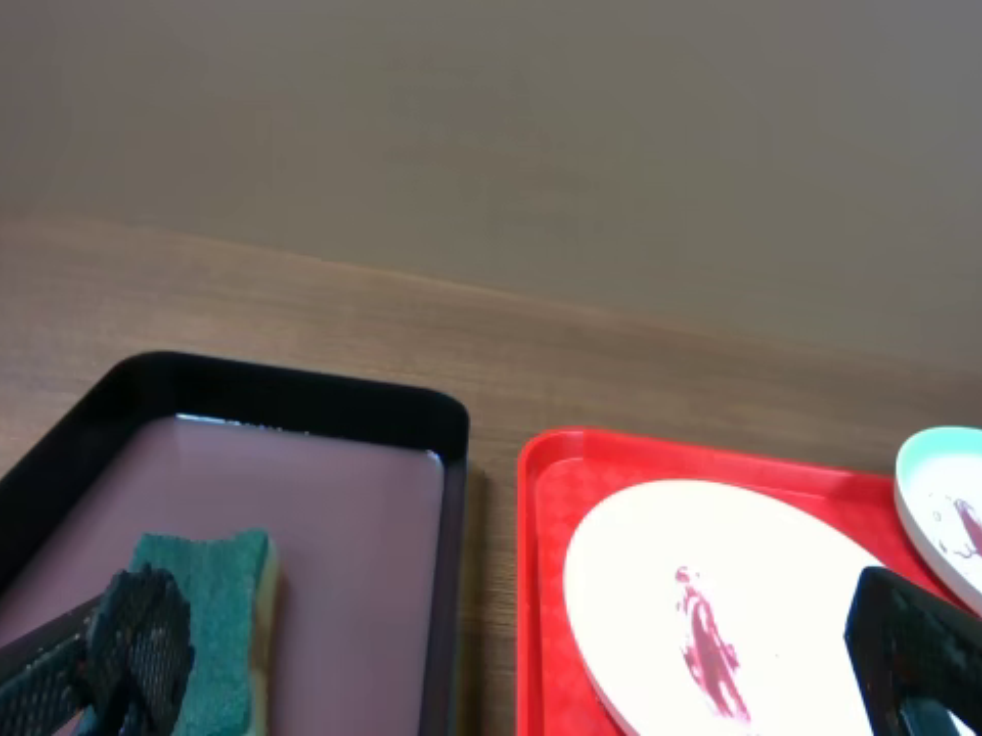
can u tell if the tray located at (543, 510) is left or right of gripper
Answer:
Right
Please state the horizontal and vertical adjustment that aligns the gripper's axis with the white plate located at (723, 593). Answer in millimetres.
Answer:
Right by 102 millimetres; down by 174 millimetres
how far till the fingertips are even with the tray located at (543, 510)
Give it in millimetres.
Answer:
224 millimetres
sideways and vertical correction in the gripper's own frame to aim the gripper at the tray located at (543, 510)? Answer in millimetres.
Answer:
Right by 13 millimetres; down by 158 millimetres
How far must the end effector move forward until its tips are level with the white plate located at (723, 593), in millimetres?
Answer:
178 millimetres
